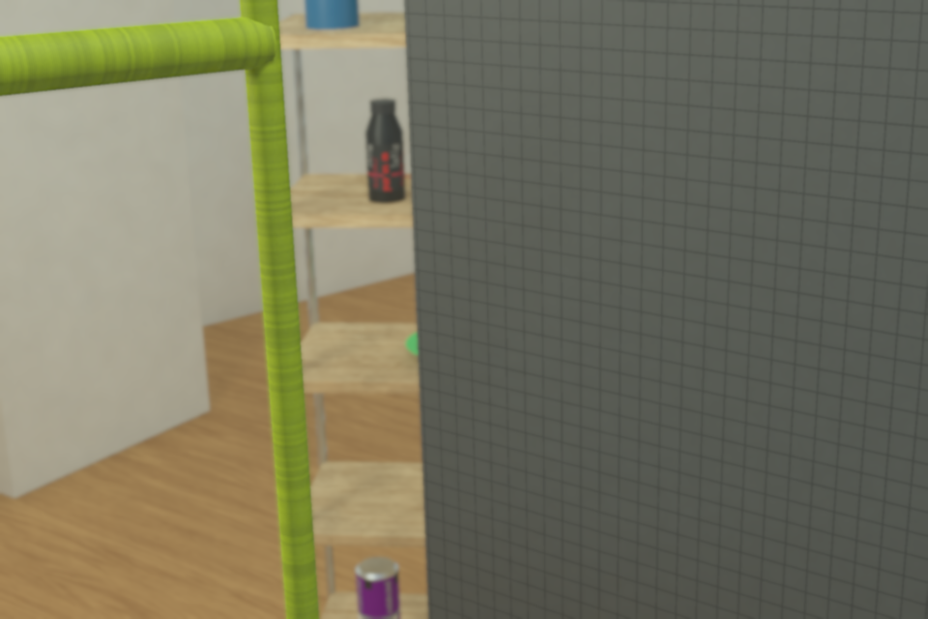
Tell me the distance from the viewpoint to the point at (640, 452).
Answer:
About 638 millimetres
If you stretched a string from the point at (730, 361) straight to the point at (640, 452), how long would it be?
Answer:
About 68 millimetres
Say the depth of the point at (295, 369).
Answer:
About 377 millimetres
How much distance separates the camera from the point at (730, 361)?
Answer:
About 597 millimetres
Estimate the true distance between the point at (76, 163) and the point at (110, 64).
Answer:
About 2479 millimetres
